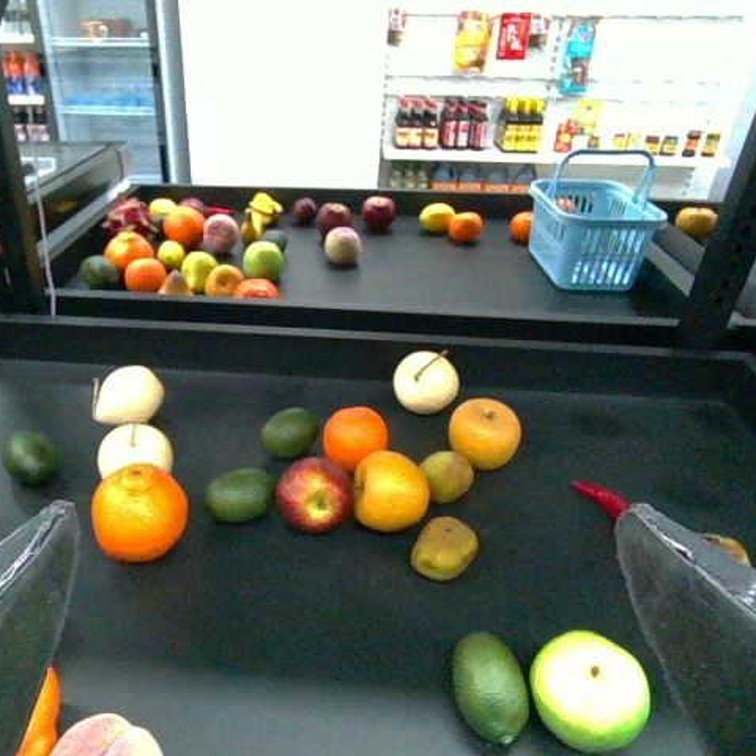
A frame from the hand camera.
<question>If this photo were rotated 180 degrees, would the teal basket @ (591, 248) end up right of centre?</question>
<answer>no</answer>
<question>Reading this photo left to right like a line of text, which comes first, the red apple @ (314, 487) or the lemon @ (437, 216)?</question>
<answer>the red apple</answer>
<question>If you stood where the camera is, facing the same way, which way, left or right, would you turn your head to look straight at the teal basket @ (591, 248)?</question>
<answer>right</answer>
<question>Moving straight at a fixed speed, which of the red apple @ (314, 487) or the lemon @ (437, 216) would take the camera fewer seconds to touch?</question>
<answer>the red apple</answer>
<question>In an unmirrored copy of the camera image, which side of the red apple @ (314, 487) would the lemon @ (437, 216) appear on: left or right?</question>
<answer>right</answer>
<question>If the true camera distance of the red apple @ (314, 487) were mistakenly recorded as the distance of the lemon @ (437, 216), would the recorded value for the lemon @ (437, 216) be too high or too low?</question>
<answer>too low</answer>
